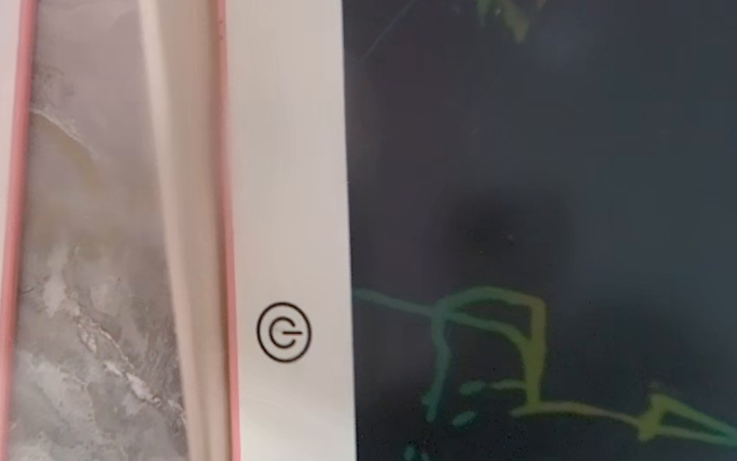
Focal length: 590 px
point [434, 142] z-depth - 0.132m
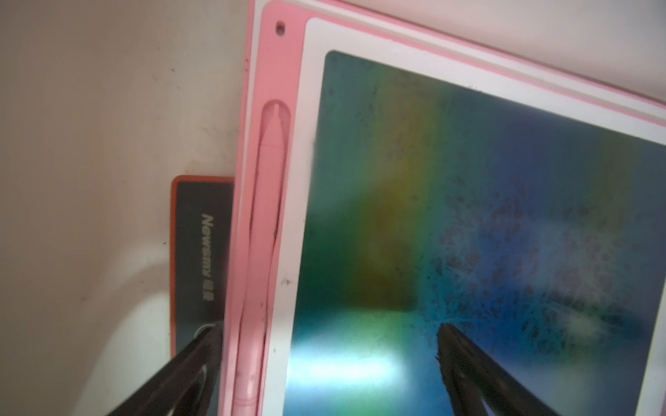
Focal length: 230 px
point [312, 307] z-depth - 0.103m
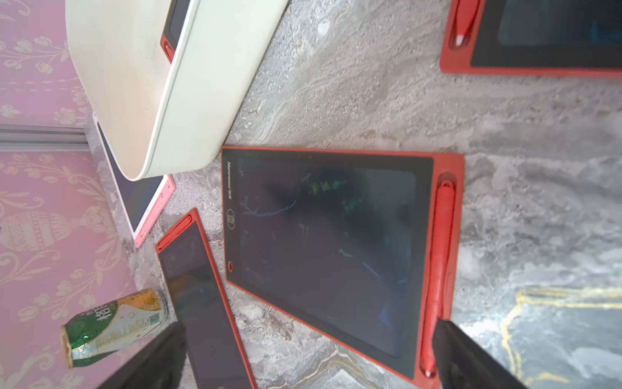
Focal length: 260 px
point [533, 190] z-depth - 0.129m
